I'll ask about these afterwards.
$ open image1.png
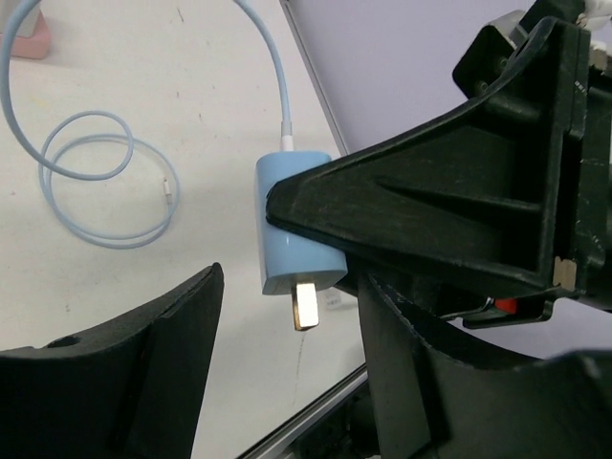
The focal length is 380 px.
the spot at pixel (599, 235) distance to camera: 11 centimetres
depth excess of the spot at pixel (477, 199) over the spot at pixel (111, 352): 4 centimetres
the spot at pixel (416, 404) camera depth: 7 centimetres
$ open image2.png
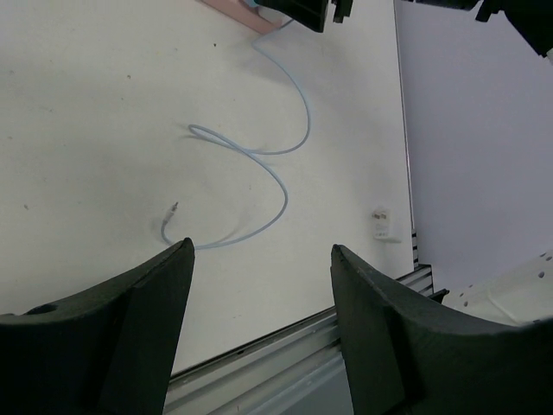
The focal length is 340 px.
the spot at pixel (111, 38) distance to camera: 30 centimetres
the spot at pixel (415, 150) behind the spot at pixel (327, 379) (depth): 32 centimetres
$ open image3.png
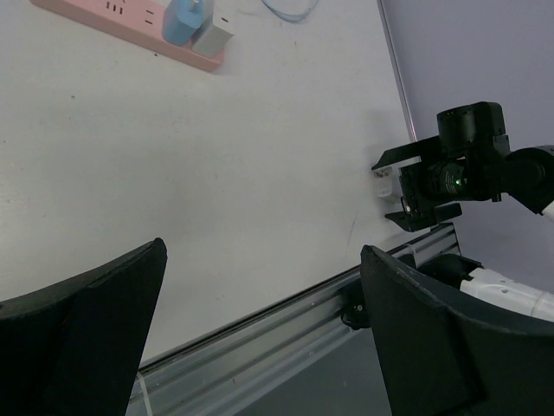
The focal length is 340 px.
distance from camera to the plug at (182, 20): 35 centimetres
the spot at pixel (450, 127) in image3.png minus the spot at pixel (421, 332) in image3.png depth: 35 centimetres
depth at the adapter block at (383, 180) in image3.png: 60 centimetres
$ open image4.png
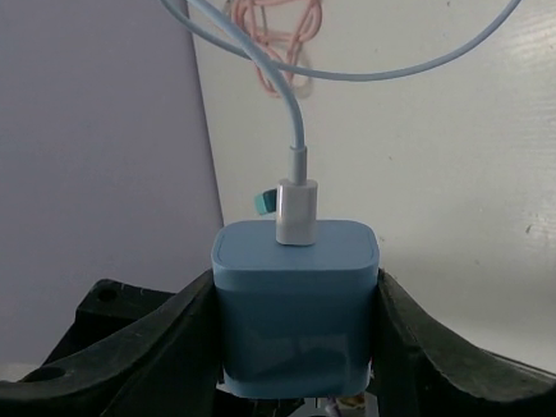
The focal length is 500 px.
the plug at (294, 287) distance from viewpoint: 12 centimetres
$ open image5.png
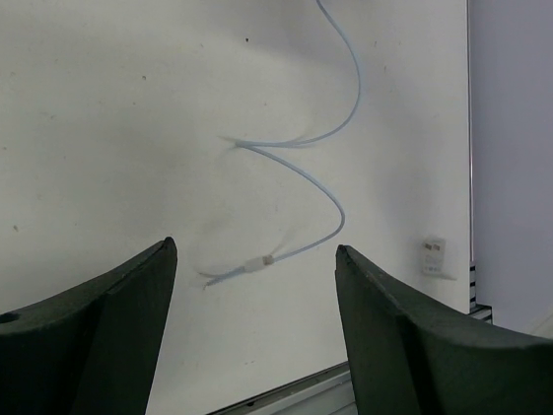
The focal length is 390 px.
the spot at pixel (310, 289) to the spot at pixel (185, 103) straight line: 23 centimetres
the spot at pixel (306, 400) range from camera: 41 centimetres
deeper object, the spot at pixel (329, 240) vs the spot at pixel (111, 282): The spot at pixel (329, 240)
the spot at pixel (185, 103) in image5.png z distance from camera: 32 centimetres
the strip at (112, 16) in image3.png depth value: 35 centimetres
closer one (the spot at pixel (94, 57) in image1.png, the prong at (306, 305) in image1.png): The prong at (306, 305) in image1.png
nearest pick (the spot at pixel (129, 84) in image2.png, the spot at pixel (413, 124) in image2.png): The spot at pixel (129, 84) in image2.png
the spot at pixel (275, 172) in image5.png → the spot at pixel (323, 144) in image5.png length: 8 centimetres
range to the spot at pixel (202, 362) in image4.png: 12 centimetres
